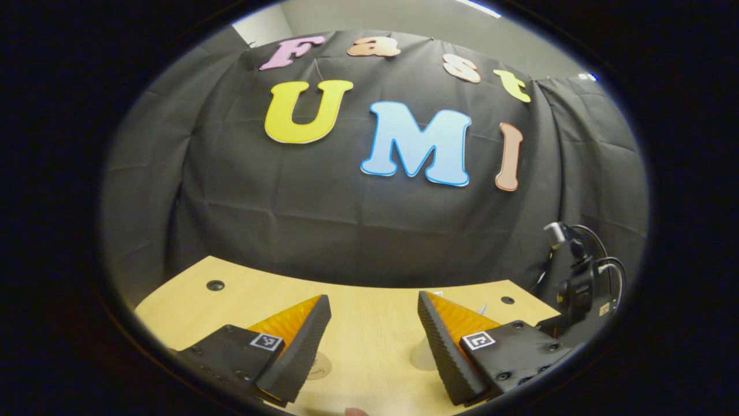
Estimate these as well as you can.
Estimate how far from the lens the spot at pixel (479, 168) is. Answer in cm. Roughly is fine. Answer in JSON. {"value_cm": 66}
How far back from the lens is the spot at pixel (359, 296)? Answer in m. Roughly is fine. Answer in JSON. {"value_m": 0.50}
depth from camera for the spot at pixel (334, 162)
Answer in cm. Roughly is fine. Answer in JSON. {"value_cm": 64}
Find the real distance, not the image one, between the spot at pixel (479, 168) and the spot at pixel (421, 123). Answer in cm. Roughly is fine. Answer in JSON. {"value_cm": 32}
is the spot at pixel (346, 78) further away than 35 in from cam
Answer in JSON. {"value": false}
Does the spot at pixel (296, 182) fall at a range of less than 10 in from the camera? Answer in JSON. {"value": false}
